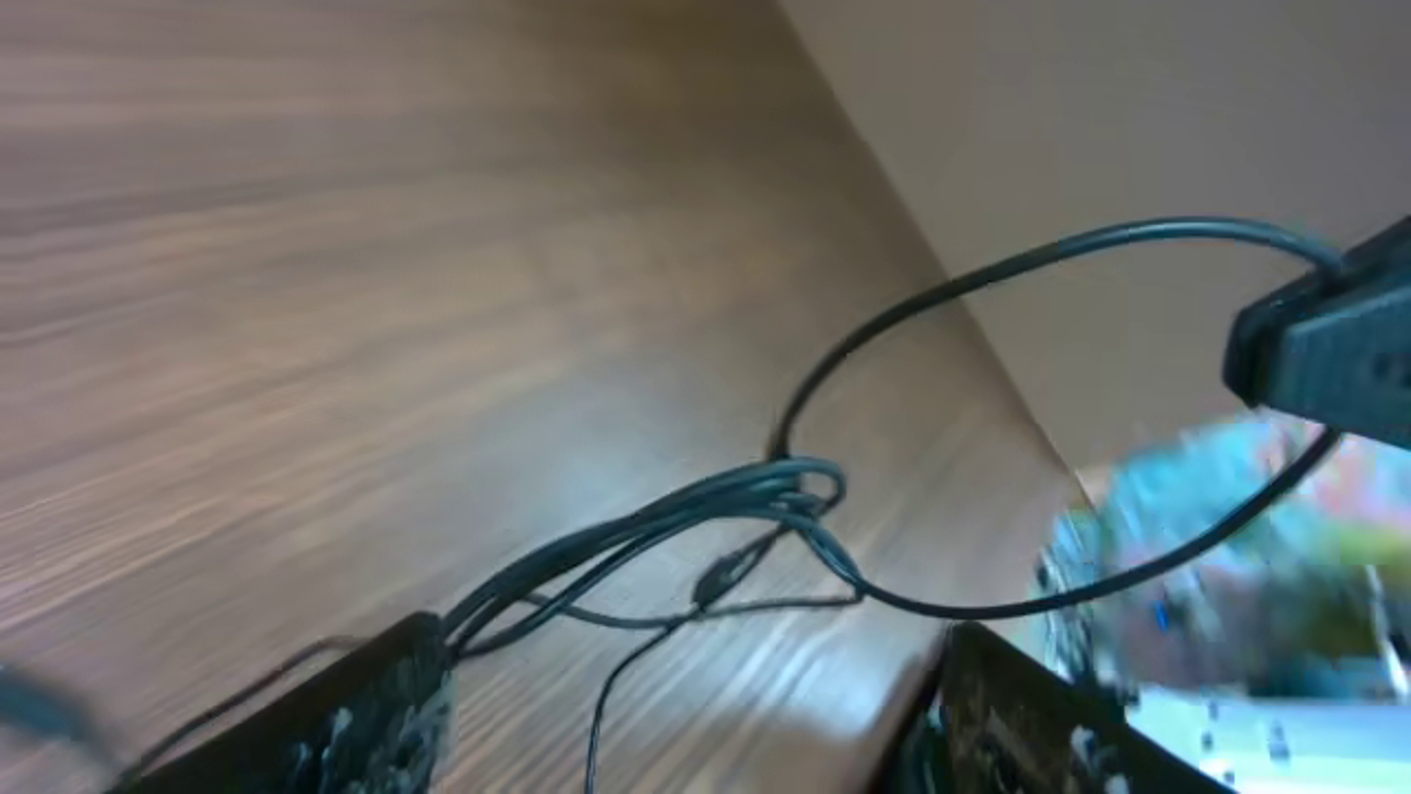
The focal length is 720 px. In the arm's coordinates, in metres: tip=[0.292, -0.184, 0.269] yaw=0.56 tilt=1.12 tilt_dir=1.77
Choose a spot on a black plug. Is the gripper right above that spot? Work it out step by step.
Black plug: at (1319, 340)
Spot straight below the gripper: (291, 766)
Error right in the picture ~ 0.081 m
Error up in the picture ~ 0.051 m
Picture right, in the arm's axes = (cos(yaw), sin(yaw)) = (cos(0.56), sin(0.56)) = (0.847, 0.531)
Picture up, in the arm's axes = (-sin(yaw), cos(yaw)) = (-0.531, 0.847)
Move = error right * picture right + error up * picture up = 0.081 * (0.847, 0.531) + 0.051 * (-0.531, 0.847) = (0.042, 0.086) m
Goal = tip + move = (0.292, -0.184) + (0.042, 0.086) = (0.334, -0.098) m
Length of the move = sqrt(0.042**2 + 0.086**2) = 0.096 m
Lined up (within 0.02 m)? 0.096 >= 0.02, so no
